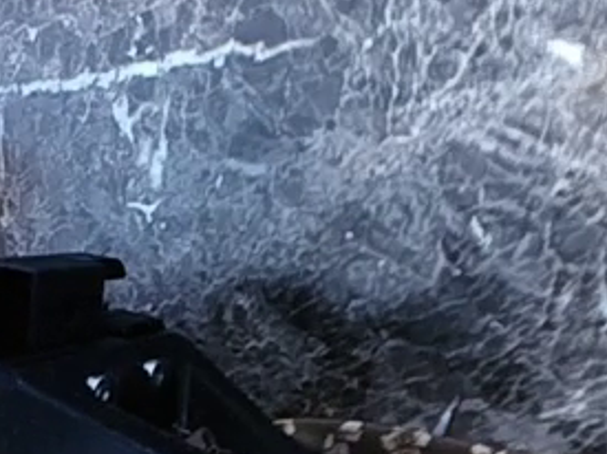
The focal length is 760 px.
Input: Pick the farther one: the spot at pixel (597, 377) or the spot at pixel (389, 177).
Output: The spot at pixel (389, 177)
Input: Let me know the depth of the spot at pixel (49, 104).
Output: 29cm
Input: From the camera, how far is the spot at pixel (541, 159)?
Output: 14cm
